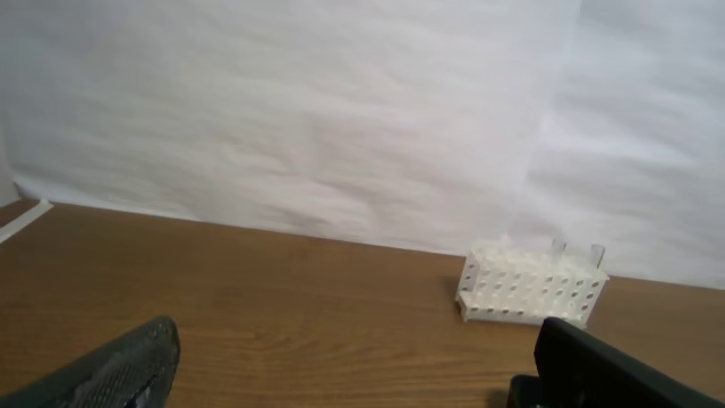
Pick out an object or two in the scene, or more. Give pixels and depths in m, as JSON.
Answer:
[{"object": "white wall", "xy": [283, 113], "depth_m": 0.584}]

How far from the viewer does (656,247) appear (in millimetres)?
671

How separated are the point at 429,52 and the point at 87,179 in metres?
0.618

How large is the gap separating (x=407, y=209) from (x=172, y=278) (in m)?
0.385

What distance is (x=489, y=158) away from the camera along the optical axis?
610 mm

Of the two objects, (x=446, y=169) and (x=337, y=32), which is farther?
(x=446, y=169)

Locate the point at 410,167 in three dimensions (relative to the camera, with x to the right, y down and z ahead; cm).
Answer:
(9.2, -6.3, 61.8)

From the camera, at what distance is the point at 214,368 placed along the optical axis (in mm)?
374

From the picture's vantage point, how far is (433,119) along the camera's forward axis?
1.918ft

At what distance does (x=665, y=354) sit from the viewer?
1.633 feet

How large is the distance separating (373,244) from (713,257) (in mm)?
631

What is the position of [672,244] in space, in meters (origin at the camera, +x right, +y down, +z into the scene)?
(0.580, 0.072, 0.667)

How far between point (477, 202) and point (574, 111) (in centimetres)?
20.7

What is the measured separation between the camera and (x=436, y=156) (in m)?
0.610

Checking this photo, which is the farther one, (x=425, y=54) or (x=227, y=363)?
(x=425, y=54)

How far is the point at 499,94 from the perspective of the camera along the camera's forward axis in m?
0.569

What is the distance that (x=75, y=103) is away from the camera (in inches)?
23.08

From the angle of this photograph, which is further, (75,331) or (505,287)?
(505,287)
